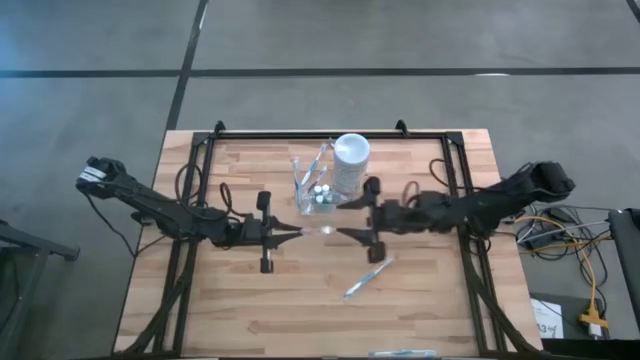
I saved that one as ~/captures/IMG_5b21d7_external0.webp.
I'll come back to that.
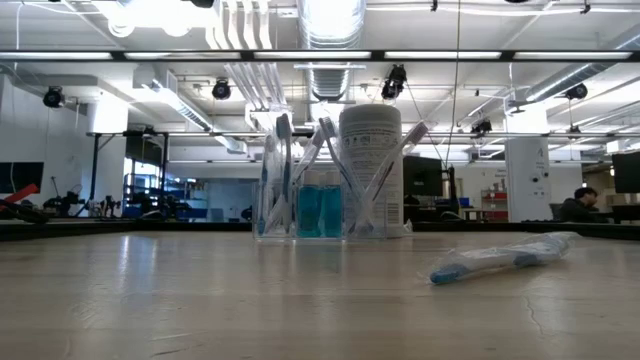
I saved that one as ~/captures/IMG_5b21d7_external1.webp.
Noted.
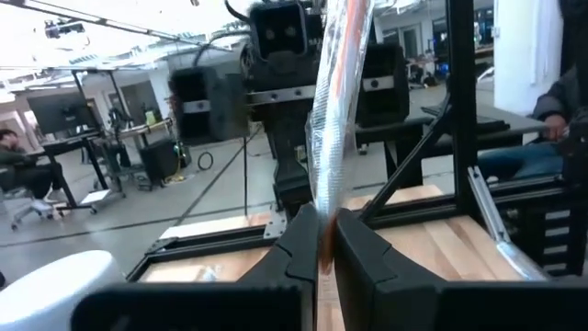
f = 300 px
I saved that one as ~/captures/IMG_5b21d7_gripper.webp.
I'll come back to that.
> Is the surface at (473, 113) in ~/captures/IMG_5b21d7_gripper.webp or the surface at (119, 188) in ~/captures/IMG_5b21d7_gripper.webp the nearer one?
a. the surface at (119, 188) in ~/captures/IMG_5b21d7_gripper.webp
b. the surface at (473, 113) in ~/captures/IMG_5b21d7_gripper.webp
b. the surface at (473, 113) in ~/captures/IMG_5b21d7_gripper.webp
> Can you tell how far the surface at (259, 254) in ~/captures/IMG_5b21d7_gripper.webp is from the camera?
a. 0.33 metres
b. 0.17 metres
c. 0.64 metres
c. 0.64 metres
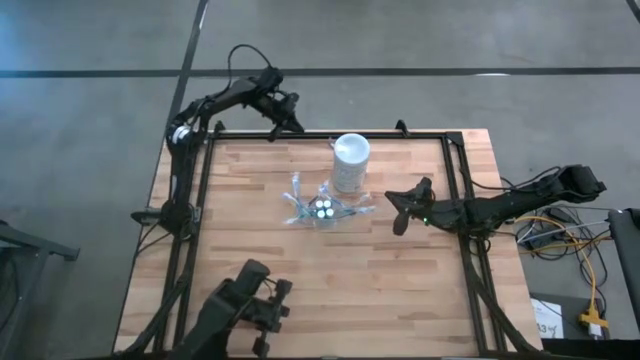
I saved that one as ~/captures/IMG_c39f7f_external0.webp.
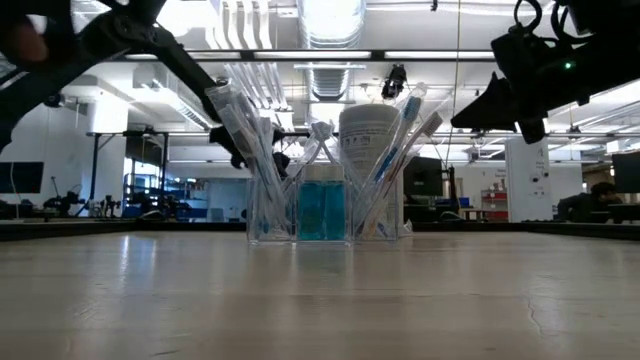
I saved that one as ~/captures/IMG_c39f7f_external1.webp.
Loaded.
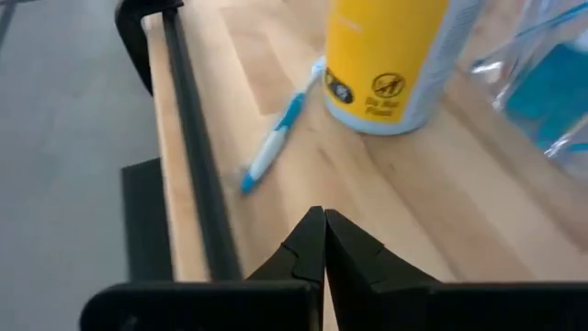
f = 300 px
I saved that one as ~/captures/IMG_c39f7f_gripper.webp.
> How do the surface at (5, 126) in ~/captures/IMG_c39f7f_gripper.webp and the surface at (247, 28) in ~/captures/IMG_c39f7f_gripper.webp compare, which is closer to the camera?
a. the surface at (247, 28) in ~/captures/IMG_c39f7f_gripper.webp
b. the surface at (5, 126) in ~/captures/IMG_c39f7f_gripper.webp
a. the surface at (247, 28) in ~/captures/IMG_c39f7f_gripper.webp
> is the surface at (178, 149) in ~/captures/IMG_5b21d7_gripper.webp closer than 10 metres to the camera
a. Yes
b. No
a. Yes
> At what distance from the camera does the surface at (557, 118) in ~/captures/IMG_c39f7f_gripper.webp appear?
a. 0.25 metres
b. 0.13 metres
a. 0.25 metres
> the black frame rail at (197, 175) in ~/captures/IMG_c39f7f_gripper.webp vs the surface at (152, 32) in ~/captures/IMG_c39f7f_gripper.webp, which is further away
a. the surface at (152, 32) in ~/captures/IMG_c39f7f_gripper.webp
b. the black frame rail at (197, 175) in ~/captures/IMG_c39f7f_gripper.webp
a. the surface at (152, 32) in ~/captures/IMG_c39f7f_gripper.webp
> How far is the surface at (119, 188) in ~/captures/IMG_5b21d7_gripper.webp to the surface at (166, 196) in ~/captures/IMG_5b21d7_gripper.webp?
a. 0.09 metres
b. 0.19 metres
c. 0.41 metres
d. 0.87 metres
d. 0.87 metres
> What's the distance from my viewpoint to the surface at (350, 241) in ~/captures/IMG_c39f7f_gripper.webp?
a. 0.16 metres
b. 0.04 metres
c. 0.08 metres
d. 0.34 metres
c. 0.08 metres
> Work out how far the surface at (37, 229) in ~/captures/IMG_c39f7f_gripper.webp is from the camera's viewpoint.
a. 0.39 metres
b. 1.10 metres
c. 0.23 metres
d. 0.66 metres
b. 1.10 metres
